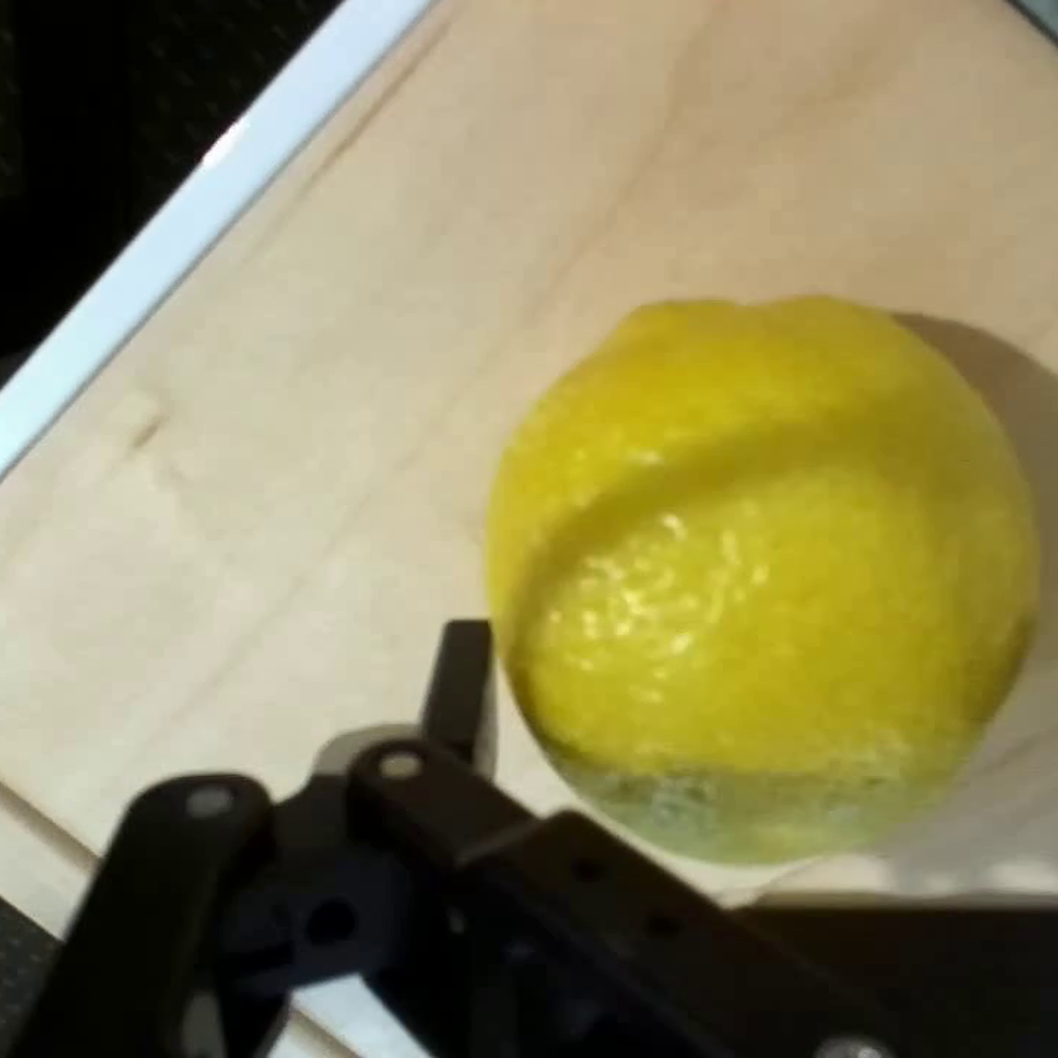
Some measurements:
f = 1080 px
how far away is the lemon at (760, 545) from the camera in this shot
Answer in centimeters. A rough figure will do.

11 cm

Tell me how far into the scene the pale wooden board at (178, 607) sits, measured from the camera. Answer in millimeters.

175 mm

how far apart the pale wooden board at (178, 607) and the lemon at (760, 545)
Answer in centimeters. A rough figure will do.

11 cm

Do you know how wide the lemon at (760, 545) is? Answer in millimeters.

66 mm

